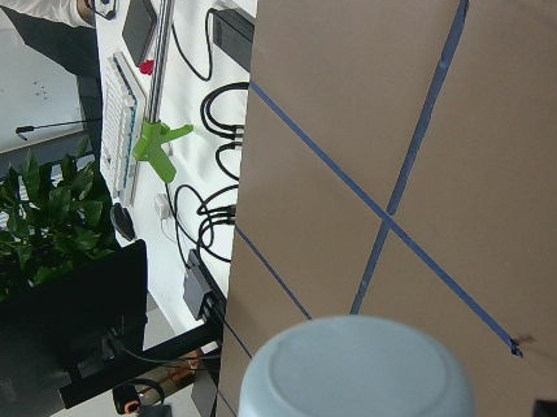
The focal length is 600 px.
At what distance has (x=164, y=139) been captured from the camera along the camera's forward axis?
39.05 inches

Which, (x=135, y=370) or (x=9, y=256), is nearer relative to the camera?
(x=135, y=370)

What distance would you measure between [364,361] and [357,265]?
0.484 m

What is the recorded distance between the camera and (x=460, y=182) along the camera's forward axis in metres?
0.464

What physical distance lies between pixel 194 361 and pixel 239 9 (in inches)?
30.79

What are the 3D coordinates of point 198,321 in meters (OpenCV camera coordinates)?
(-0.182, 0.256, 1.383)

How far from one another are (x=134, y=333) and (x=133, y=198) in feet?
1.322

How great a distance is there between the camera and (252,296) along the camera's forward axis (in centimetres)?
89.0

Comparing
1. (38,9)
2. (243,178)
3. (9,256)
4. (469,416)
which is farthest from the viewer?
(9,256)

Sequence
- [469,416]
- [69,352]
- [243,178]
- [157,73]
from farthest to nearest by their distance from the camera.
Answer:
[69,352] > [157,73] > [243,178] > [469,416]

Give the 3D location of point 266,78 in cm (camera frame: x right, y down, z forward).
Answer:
(-1.2, -13.9, 64.7)

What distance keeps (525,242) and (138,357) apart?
885 mm

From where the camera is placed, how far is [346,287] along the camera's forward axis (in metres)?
0.660

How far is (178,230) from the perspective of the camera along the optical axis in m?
1.280

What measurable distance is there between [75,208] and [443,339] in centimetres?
259.0

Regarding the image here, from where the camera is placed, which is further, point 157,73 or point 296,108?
point 157,73

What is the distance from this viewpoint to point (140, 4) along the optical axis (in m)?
1.027

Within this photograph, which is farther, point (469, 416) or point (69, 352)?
point (69, 352)

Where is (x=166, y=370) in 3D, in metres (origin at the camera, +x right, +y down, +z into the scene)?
(-0.245, 0.356, 1.343)

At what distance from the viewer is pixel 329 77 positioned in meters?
0.557

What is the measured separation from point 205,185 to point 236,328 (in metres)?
0.259

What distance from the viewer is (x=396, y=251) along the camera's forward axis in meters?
0.563

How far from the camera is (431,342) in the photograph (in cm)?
15.0
